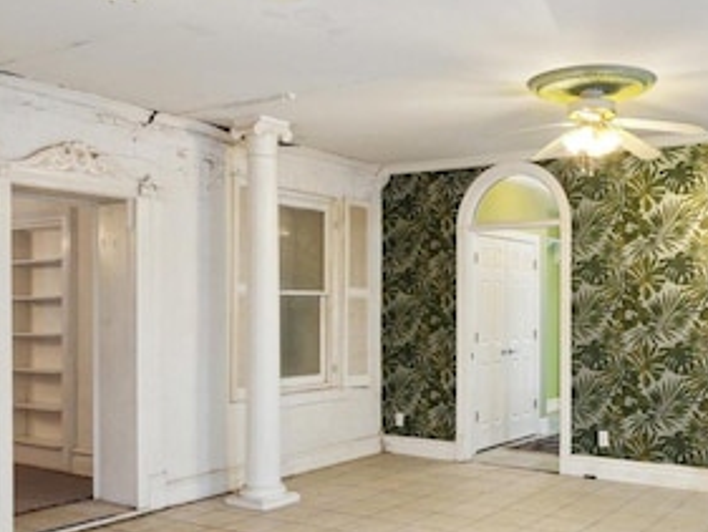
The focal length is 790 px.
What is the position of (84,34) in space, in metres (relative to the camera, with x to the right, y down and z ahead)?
(-1.21, -1.06, 3.96)

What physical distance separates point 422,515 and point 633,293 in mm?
2279

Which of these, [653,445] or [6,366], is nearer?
[6,366]

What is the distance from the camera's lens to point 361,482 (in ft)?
19.5

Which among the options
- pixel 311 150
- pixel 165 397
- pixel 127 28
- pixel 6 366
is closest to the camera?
pixel 127 28

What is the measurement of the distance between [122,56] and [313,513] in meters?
2.92

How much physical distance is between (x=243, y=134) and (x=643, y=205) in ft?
9.63

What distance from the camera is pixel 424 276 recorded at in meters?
6.89

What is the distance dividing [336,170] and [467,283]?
1.46 m

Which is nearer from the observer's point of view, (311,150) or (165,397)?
(165,397)

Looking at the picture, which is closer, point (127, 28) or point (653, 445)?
point (127, 28)

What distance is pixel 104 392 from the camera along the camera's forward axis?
5.58m

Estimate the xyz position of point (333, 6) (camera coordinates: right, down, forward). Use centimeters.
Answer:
(-6, -108, 342)

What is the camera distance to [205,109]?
5.36 m

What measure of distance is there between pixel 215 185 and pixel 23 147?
138 cm

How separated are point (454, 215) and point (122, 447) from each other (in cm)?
314

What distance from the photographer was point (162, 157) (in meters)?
5.55

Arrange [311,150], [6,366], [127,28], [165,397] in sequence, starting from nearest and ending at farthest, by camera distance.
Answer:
[127,28] → [6,366] → [165,397] → [311,150]

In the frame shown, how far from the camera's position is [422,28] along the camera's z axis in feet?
11.8

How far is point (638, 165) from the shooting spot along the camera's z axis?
571cm

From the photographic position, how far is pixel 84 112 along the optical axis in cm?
509

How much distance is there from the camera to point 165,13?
3633 millimetres

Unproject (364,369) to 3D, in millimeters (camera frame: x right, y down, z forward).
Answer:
(116, 914, 6979)
